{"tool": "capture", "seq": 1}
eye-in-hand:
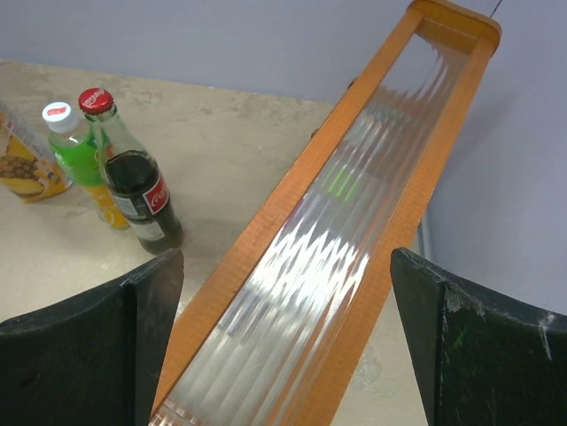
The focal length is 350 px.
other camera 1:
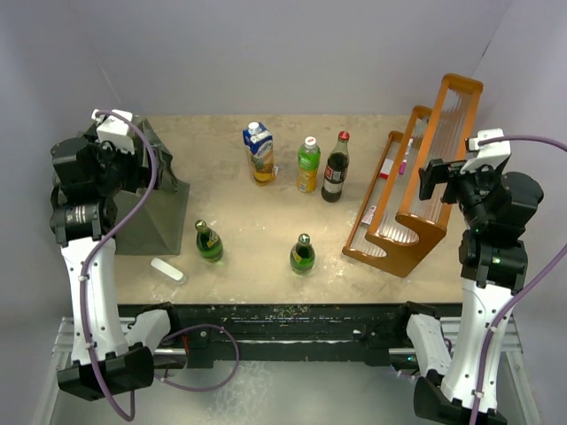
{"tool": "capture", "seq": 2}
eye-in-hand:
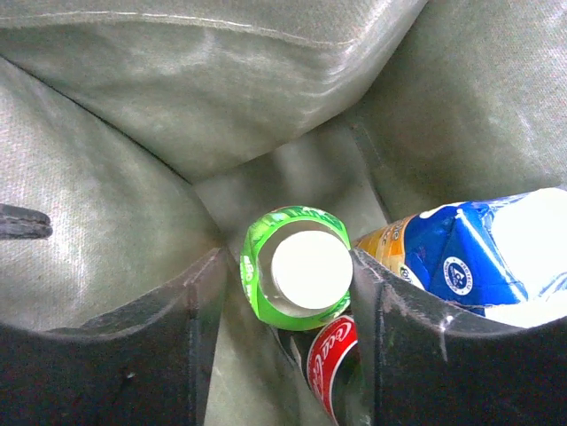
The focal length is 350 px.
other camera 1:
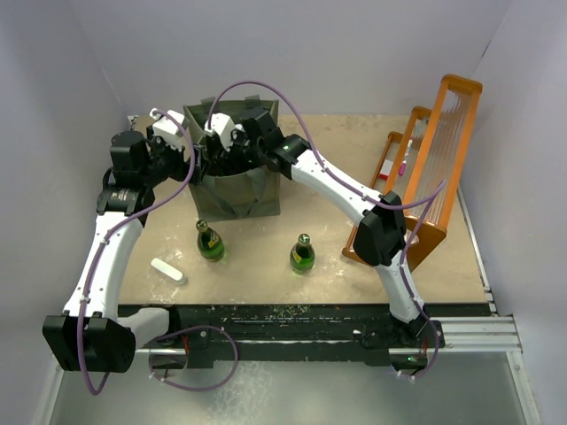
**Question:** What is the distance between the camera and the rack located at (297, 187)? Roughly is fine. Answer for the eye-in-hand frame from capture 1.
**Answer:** ~26 cm

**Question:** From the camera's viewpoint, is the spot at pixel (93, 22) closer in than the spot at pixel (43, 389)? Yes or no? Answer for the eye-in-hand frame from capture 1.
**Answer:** No

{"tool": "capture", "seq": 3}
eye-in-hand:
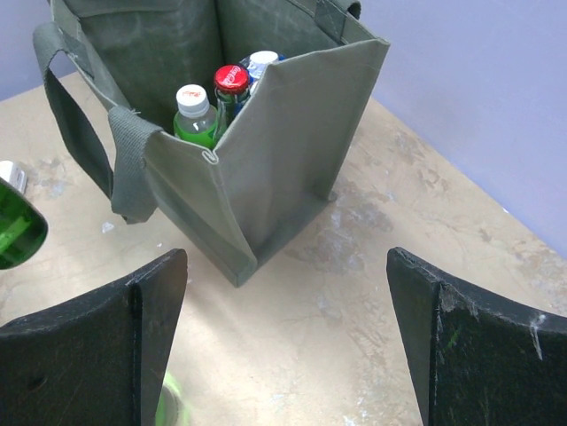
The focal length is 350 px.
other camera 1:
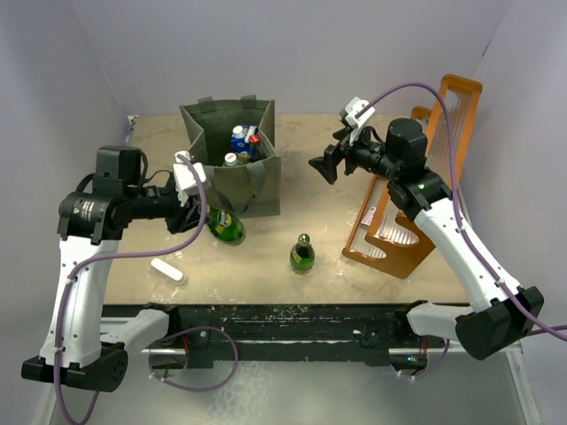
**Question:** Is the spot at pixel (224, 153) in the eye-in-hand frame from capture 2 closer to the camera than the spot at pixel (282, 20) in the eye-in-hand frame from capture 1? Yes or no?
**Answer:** Yes

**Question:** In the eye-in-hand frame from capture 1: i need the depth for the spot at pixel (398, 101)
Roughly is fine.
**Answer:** ~33 cm

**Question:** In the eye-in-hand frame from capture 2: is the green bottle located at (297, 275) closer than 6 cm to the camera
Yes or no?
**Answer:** No

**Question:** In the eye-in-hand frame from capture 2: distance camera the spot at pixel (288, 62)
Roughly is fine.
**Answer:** ~12 cm

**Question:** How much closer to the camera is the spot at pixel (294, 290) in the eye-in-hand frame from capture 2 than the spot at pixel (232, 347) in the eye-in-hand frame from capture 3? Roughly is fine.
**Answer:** 32 cm

